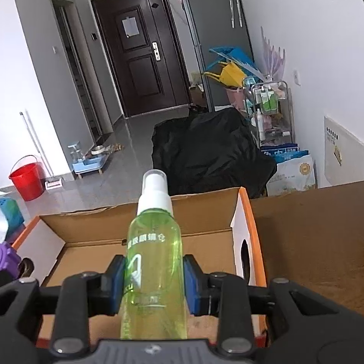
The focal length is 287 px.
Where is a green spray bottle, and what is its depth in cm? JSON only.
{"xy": [155, 259], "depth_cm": 12.7}
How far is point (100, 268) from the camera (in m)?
0.408
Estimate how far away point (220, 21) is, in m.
2.326
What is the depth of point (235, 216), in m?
0.381
